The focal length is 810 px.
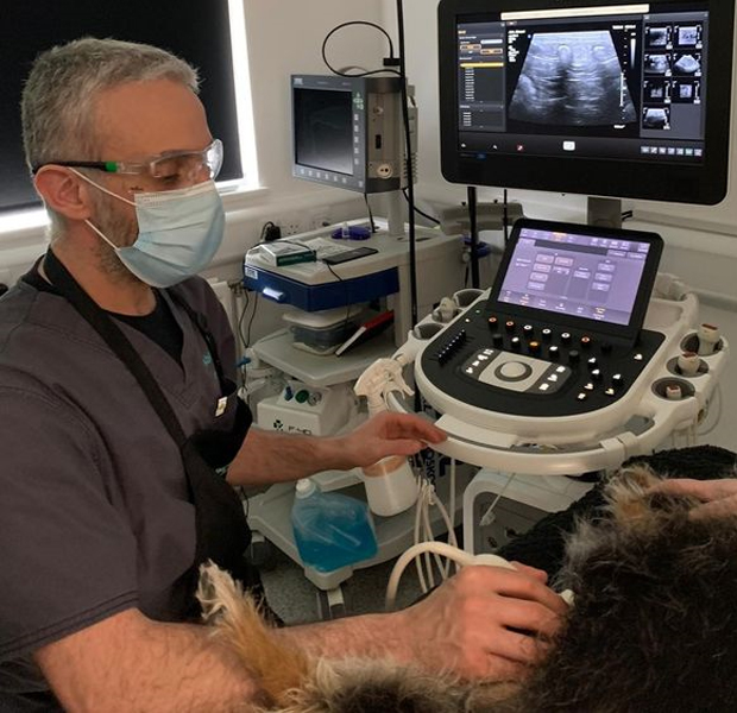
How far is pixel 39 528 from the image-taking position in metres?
0.92

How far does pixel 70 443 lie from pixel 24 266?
1363 mm

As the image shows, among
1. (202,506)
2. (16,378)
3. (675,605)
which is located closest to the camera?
(675,605)

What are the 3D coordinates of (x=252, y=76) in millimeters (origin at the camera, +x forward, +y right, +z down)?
(2570, -366, -885)

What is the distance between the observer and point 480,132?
164 centimetres

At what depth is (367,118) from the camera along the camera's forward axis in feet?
6.72

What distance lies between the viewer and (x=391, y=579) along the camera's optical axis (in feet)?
3.35

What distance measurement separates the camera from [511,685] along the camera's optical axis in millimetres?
793

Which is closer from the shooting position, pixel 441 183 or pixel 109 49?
pixel 109 49

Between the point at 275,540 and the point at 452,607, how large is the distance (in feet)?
4.83

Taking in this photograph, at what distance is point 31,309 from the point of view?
1116 millimetres

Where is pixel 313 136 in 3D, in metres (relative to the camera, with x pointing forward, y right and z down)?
(2.36, -0.16, -0.64)

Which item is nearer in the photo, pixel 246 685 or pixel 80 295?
pixel 246 685

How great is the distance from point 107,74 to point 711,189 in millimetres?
980

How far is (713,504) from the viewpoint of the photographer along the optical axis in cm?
88

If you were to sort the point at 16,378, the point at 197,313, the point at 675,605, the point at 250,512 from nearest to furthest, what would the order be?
the point at 675,605
the point at 16,378
the point at 197,313
the point at 250,512

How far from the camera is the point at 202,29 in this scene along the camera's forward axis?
252 centimetres

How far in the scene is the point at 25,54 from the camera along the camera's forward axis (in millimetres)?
2254

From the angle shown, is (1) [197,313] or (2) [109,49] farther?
(1) [197,313]

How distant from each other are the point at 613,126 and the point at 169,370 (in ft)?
2.91

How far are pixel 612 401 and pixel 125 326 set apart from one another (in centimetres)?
77

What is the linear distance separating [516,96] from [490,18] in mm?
155

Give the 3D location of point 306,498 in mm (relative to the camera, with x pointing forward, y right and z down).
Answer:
(2252, -173, 393)
